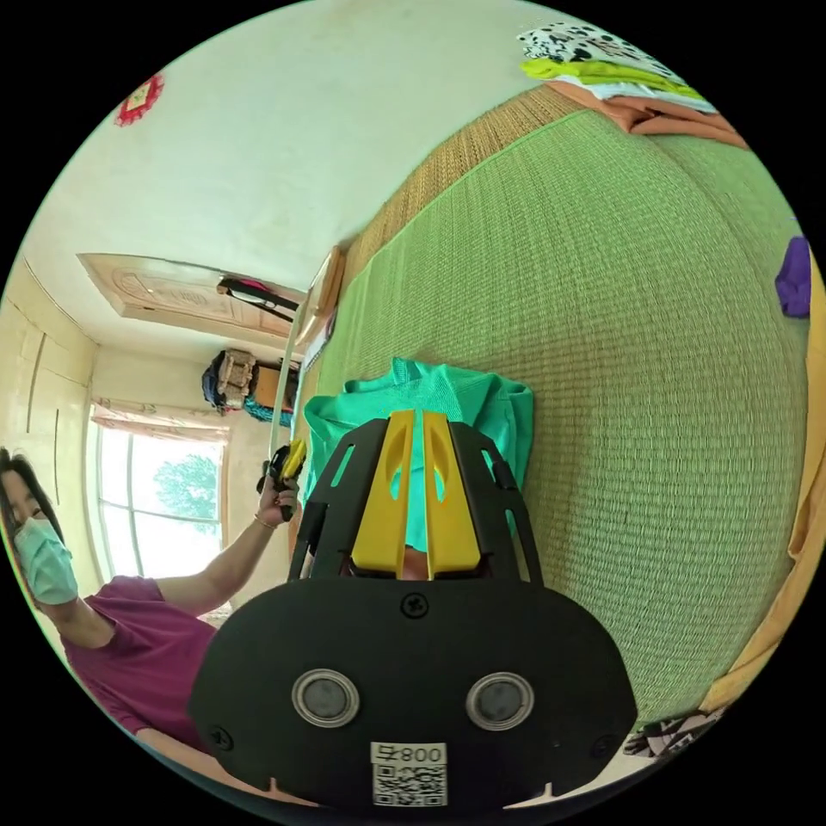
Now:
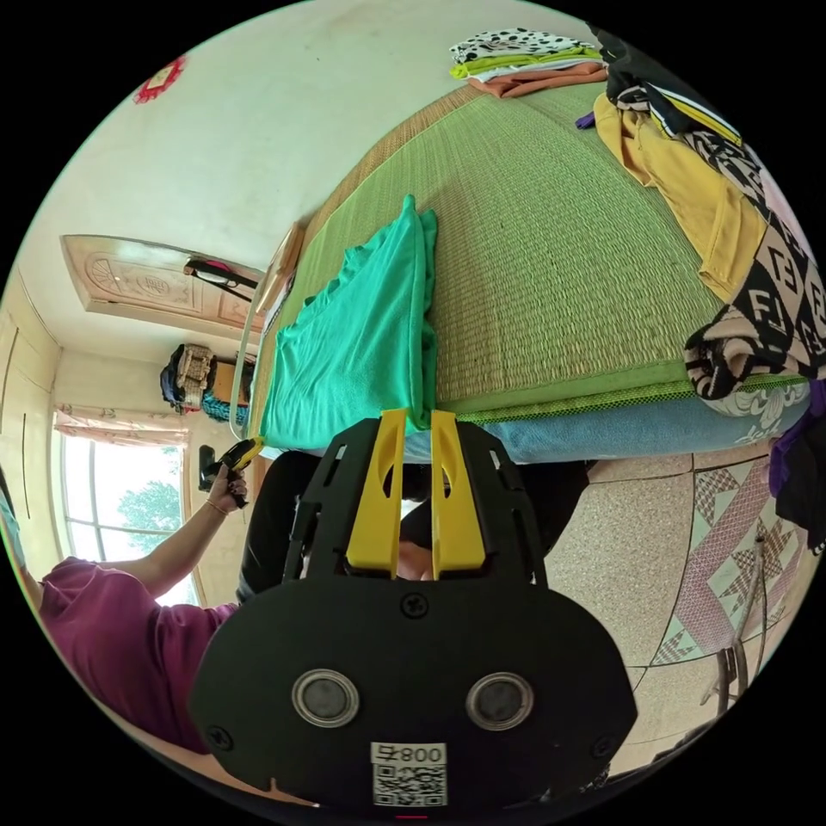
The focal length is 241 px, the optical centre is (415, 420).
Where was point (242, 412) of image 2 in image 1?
[286, 418]
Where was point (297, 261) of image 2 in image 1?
[337, 300]
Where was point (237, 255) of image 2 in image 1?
[273, 275]
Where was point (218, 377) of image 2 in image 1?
[260, 382]
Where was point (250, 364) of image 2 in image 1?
[295, 371]
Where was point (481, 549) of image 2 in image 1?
on the gripper
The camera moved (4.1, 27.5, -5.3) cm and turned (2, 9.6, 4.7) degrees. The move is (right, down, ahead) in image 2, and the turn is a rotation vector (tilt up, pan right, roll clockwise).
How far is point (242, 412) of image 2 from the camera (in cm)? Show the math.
In image 1: (286, 418)
Lens distortion: too large to triangulate
Depth by eye: about 221.0 cm
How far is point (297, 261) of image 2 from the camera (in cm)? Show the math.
In image 1: (337, 300)
Lens distortion: too large to triangulate
Depth by eye: about 83.3 cm
